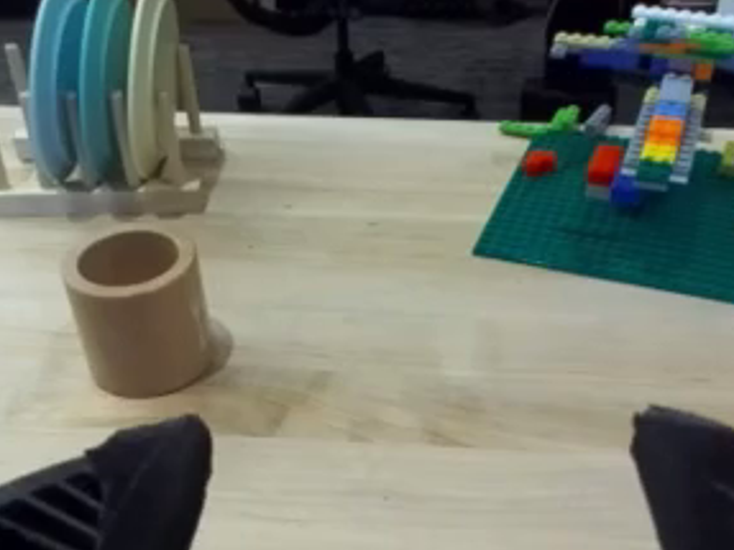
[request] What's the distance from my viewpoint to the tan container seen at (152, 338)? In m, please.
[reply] 0.406m.
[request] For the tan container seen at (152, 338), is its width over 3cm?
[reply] Yep.
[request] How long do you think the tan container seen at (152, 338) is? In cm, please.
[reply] 7.9cm.
